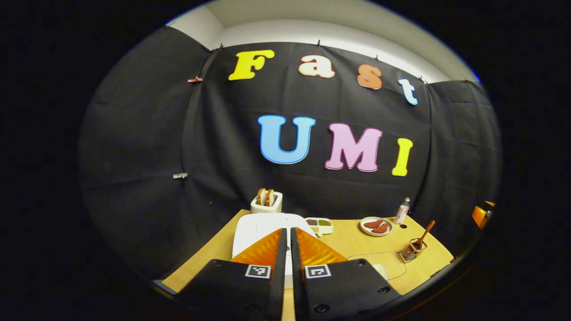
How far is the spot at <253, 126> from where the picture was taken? 75.9 centimetres
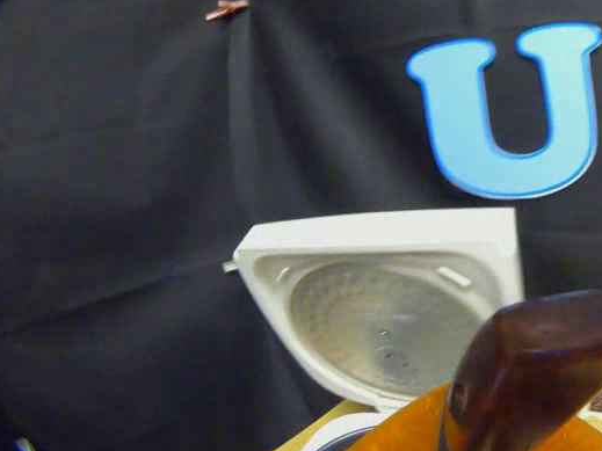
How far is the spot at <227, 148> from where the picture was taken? 110.7 centimetres
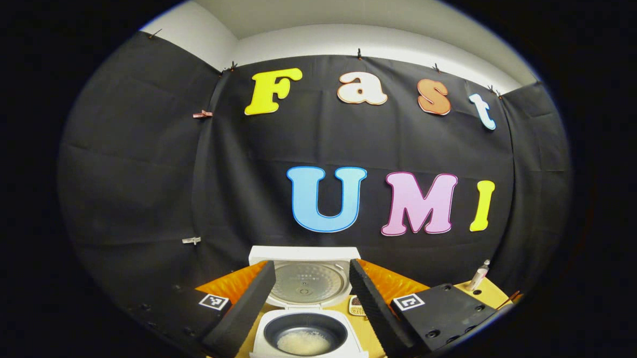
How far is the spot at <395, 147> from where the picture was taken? 63.1 centimetres
